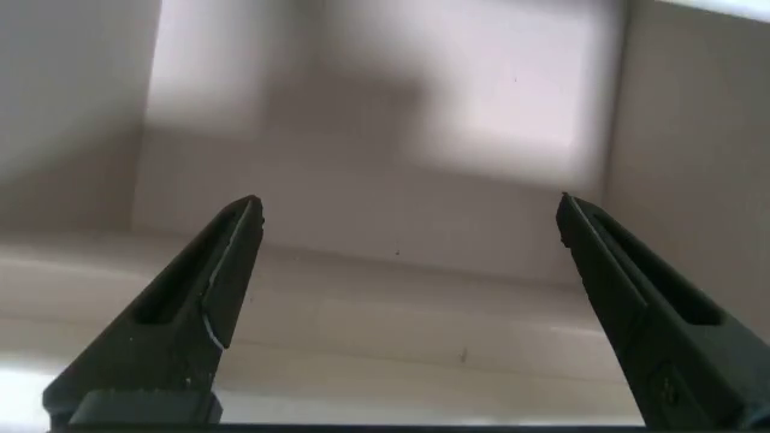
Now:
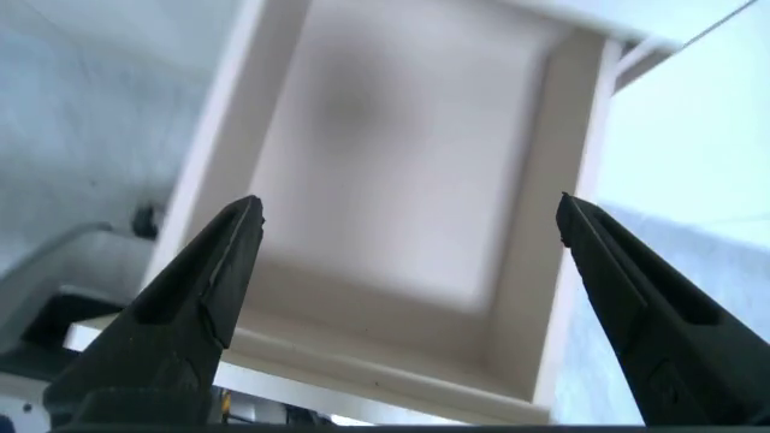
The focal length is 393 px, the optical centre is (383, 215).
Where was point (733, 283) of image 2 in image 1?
out of view
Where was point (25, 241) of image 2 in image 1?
out of view
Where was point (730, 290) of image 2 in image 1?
out of view
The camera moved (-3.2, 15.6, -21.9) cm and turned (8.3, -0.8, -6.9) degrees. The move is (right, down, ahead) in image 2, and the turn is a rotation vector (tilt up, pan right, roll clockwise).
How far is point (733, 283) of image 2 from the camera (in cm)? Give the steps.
In image 1: out of view, so can't triangulate
Estimated depth ≈ 84.9 cm
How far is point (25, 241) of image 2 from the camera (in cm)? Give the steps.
In image 1: out of view, so can't triangulate
Estimated depth ≈ 80.5 cm
